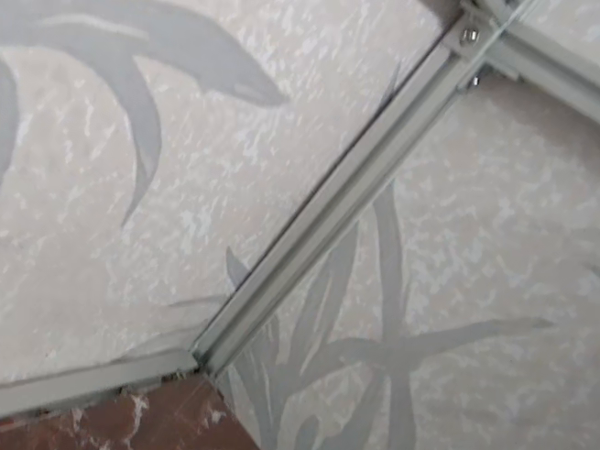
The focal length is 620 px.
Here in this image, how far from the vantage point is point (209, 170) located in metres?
0.451

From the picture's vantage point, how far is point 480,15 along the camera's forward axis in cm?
54.0

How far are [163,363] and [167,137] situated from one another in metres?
0.271

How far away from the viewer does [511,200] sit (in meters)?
0.581

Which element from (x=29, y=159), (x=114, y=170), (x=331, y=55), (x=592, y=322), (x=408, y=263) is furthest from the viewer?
(x=408, y=263)

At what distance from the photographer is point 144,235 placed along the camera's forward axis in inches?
17.32

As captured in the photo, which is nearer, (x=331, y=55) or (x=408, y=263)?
(x=331, y=55)

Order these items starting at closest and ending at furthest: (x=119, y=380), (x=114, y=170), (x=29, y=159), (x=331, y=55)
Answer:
(x=29, y=159)
(x=114, y=170)
(x=331, y=55)
(x=119, y=380)

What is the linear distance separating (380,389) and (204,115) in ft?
1.056

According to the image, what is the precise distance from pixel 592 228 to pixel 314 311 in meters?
0.223

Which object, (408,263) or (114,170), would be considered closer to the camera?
(114,170)

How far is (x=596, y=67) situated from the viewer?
0.537 meters

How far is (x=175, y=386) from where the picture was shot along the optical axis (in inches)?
21.45

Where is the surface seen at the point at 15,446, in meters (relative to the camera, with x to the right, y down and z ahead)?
(-0.178, 0.135, 0.363)

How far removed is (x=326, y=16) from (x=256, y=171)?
5.05 inches

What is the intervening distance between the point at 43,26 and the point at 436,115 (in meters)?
0.404

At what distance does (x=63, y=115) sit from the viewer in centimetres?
29.7

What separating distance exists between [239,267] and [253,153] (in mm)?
154

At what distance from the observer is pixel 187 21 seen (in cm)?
32.8

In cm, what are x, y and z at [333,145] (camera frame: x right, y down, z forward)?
(2.3, -6.5, 57.7)

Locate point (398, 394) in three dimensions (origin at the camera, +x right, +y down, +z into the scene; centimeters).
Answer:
(7.6, 14.0, 61.0)

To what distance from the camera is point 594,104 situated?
0.534m

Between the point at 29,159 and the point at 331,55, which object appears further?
the point at 331,55
